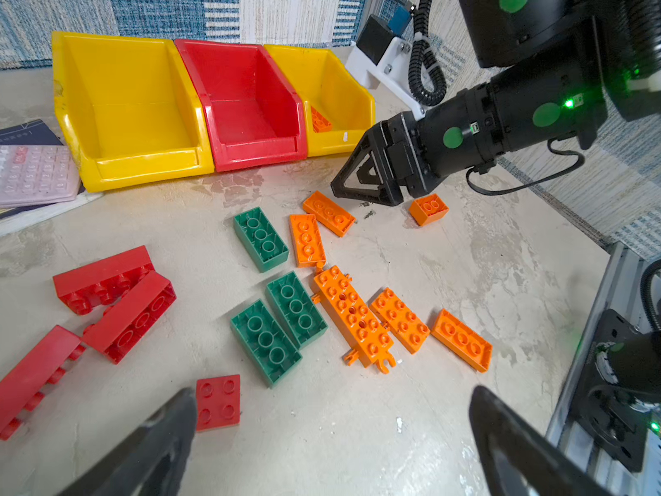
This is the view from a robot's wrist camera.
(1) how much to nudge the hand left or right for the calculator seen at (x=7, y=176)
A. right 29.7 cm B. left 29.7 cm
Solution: B.
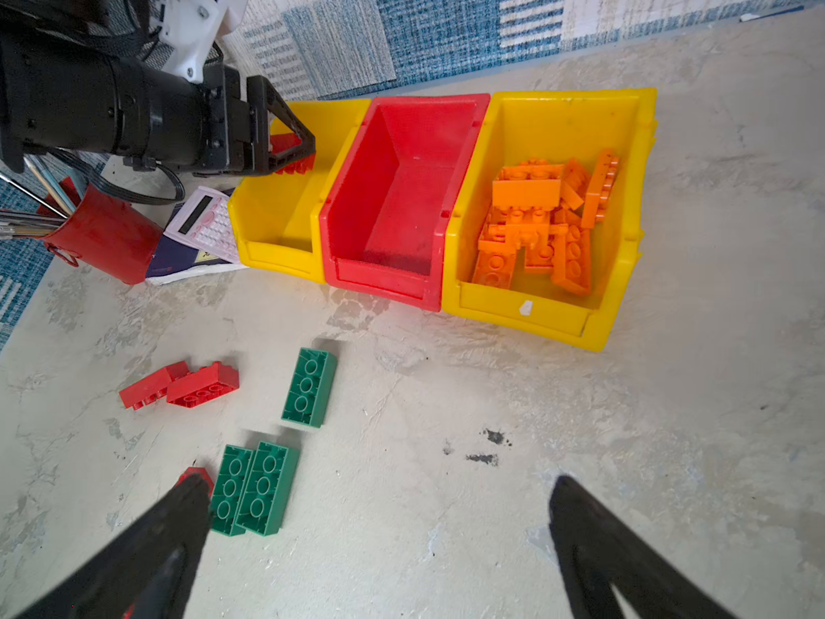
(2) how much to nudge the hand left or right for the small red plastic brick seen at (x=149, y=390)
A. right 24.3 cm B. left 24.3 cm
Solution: B.
